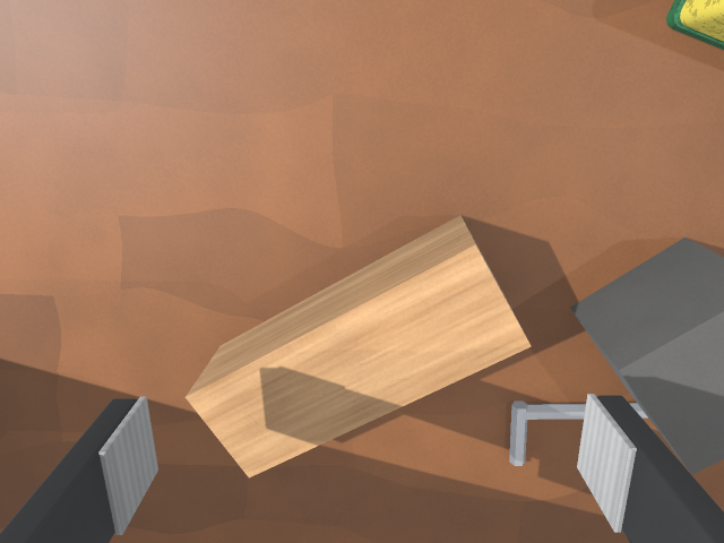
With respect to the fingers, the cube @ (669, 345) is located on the right.
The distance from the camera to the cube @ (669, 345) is twelve centimetres.
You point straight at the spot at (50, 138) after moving ten centimetres left and six centimetres up.
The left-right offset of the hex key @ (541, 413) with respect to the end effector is six centimetres right.
